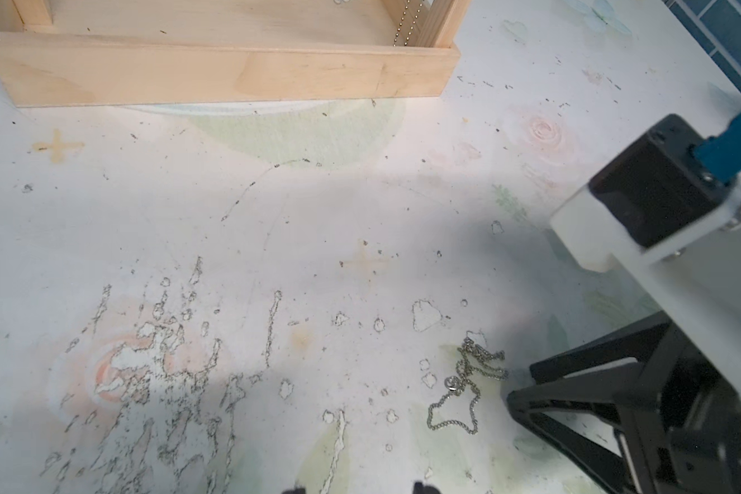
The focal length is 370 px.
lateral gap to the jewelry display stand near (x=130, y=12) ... 160 mm to the left
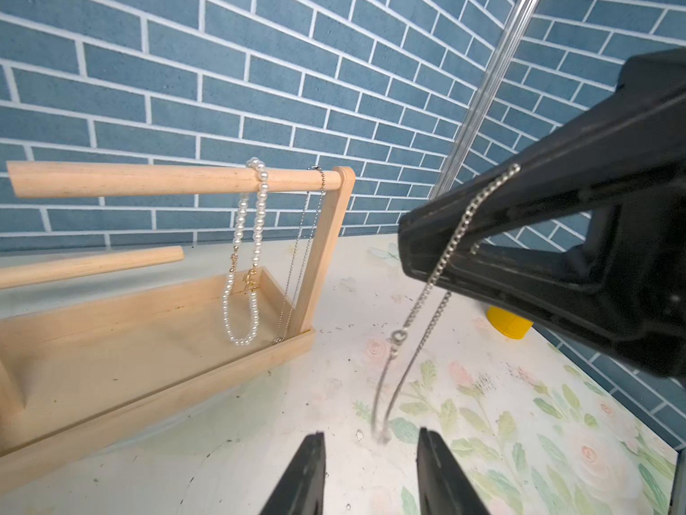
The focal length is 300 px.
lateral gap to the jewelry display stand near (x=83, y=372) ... 299 mm to the left
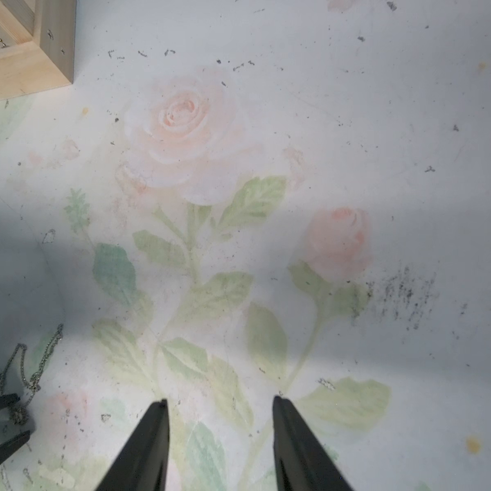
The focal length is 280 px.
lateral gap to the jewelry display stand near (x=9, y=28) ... 159 mm to the left
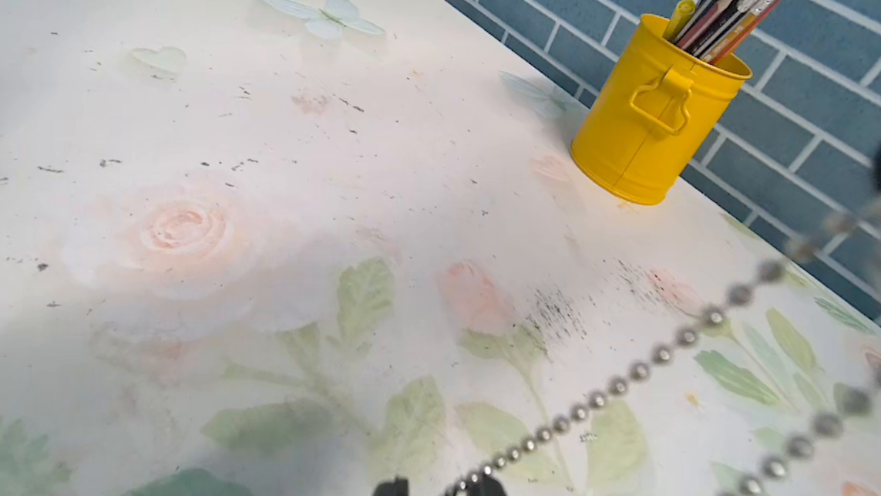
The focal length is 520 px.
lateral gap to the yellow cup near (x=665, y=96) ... 166 mm to the right
